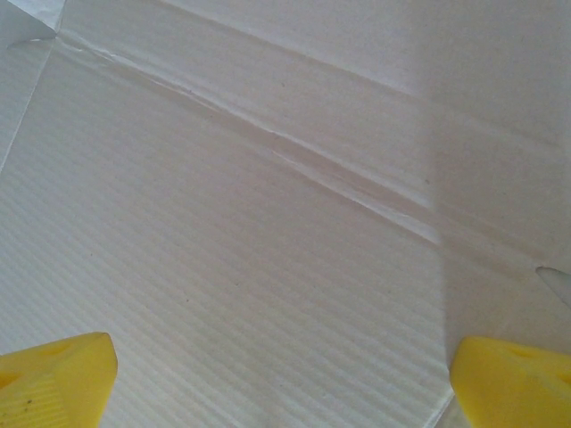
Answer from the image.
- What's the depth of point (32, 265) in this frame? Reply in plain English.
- Close to 143 mm.
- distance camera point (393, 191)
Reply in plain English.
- I'd estimate 96 mm.
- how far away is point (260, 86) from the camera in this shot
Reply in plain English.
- 110 mm.
